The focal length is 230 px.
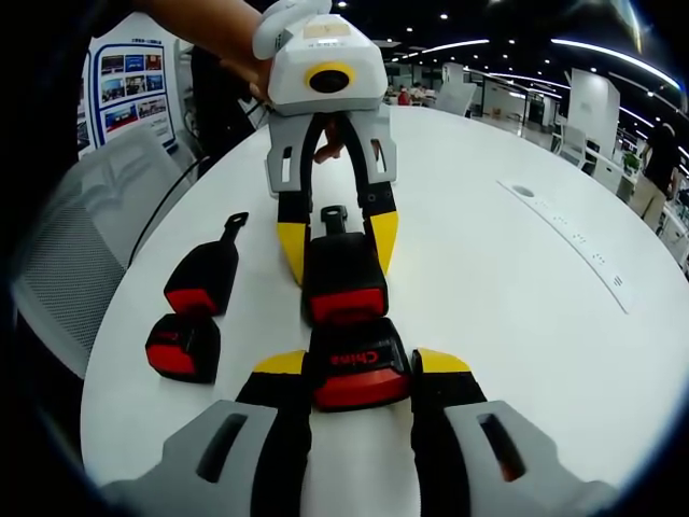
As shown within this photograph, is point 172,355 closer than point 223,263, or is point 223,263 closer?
point 172,355

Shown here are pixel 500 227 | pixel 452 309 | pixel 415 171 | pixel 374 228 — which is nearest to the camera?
pixel 452 309

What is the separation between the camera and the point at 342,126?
0.492ft

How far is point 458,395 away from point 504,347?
83 mm

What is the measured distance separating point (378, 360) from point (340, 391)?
2.3cm

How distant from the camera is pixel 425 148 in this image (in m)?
0.460

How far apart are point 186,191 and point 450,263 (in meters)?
0.505

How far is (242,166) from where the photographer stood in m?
0.451

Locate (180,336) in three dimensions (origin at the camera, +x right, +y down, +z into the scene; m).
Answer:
(-0.103, 0.049, 0.101)

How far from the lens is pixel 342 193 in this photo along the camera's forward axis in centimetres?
29.0

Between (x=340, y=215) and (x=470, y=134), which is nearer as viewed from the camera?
(x=340, y=215)

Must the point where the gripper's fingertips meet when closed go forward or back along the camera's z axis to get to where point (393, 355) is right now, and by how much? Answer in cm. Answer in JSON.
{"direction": "back", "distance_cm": 2.5}

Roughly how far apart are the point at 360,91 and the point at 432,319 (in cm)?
14.7

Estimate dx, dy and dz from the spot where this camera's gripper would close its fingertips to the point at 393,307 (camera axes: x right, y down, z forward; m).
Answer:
(0.024, -0.025, 0.026)

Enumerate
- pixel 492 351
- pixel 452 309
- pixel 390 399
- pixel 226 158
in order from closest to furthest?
pixel 390 399
pixel 492 351
pixel 452 309
pixel 226 158

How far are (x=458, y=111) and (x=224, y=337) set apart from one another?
5.384 feet

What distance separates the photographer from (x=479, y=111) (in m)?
4.402

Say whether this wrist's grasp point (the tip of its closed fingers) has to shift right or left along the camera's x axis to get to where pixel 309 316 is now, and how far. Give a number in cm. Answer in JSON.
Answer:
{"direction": "left", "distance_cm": 3.1}

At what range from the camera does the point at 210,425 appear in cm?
4.4

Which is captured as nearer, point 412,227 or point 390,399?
point 390,399

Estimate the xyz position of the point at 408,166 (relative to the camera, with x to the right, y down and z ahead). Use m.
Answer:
(0.097, -0.151, 0.363)

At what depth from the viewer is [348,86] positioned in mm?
97

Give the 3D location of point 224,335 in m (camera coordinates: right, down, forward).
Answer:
(-0.091, 0.058, 0.137)

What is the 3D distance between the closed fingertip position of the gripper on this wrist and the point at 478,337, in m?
0.079

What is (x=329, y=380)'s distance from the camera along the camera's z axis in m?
0.092

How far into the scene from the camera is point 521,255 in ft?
0.590

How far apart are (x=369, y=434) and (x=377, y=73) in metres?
0.188
